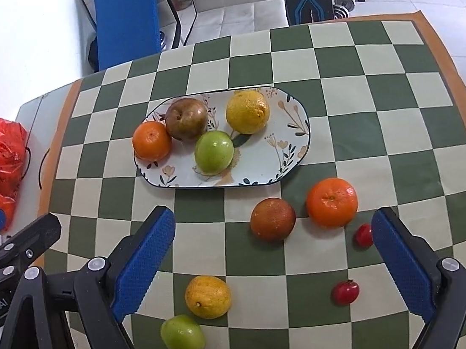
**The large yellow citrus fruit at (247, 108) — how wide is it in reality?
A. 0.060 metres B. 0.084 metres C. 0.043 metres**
A

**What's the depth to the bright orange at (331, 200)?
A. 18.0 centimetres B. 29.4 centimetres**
B

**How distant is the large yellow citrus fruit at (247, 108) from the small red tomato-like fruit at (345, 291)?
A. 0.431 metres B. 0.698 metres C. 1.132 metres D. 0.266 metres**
D

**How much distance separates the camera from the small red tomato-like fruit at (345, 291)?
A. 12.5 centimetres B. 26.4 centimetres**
B

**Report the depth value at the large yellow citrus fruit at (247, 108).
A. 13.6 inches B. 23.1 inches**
A

